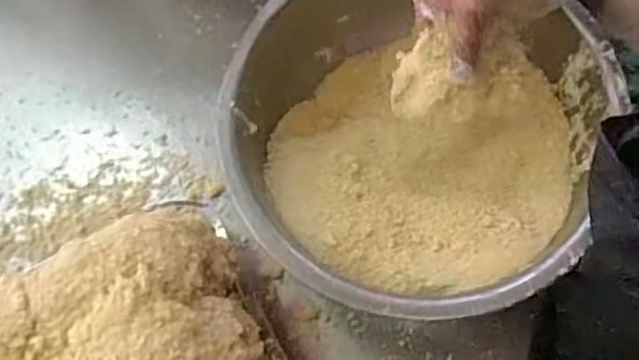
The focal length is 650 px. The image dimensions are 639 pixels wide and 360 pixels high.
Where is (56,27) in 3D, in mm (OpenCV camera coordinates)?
(-282, -169, 754)

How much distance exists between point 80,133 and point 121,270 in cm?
27.5

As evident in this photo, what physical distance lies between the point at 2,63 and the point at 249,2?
0.861ft

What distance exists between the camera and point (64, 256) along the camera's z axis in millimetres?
495

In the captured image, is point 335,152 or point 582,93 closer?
point 582,93

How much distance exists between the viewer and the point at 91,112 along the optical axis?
721 millimetres

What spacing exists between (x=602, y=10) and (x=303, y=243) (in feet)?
1.43

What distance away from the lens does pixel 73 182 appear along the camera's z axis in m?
0.69

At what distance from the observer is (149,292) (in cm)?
46.9

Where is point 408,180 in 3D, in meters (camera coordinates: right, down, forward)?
(0.086, 0.000, 0.615)

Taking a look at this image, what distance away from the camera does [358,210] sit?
580 millimetres

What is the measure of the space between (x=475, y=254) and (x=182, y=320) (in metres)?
0.23

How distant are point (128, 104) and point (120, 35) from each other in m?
0.09

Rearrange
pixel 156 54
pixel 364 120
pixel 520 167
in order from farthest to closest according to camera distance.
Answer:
1. pixel 156 54
2. pixel 364 120
3. pixel 520 167

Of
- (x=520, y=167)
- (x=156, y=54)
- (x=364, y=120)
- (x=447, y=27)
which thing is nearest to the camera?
(x=447, y=27)

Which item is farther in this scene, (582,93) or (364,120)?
(364,120)

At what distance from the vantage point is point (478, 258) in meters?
0.54

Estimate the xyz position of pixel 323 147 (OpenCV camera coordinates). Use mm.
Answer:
(6, -32, 638)

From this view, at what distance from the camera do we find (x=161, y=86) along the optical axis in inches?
28.69

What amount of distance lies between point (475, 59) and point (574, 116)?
0.14m

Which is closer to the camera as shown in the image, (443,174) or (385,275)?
(385,275)

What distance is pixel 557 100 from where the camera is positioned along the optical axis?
0.62 m

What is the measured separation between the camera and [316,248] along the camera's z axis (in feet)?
1.81
